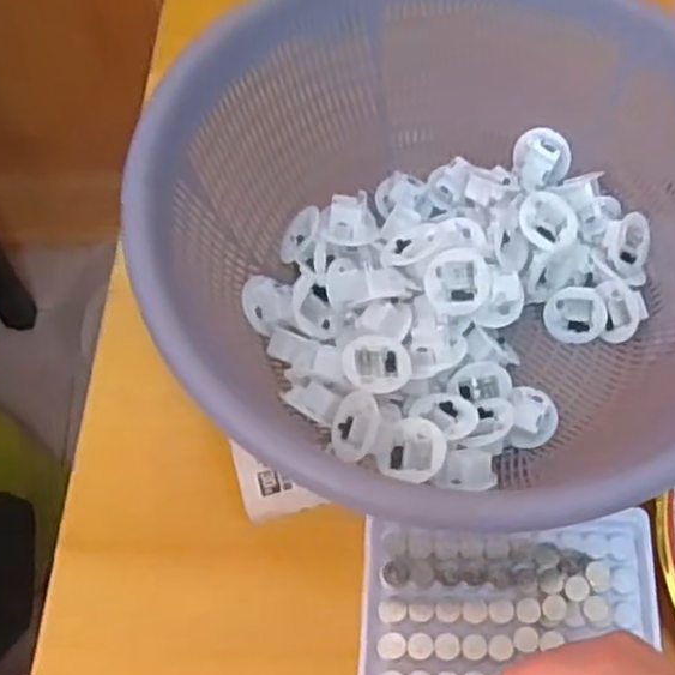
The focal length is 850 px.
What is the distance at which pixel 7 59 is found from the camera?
2.799 feet

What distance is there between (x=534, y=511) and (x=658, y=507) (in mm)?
99

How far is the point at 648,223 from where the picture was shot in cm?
44.9

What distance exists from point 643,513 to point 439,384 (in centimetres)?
11.6

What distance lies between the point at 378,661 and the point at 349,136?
27.9 cm

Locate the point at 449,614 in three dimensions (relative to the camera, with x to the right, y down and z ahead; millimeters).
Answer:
(48, 119, 356)

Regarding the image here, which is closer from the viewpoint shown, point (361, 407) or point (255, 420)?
point (255, 420)

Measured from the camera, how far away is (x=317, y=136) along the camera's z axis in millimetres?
468

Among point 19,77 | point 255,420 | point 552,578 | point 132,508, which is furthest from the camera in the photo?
point 19,77

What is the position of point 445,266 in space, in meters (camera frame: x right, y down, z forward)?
(0.054, -0.035, 0.425)

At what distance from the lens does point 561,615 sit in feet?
1.16

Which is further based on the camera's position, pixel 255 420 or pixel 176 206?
pixel 176 206

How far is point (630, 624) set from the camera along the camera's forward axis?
356 mm

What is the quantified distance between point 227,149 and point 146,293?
4.48 inches

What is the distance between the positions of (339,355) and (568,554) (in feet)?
0.46

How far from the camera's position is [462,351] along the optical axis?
42.0 cm

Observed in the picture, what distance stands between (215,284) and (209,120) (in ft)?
0.25

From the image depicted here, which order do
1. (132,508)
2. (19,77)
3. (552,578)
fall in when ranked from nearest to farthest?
1. (552,578)
2. (132,508)
3. (19,77)

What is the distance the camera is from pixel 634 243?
45.3 centimetres

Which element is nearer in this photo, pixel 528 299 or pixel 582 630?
pixel 582 630

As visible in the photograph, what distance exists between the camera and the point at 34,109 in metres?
0.91

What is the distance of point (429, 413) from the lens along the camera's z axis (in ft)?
1.34

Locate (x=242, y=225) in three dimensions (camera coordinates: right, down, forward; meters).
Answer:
(-0.047, -0.056, 0.451)
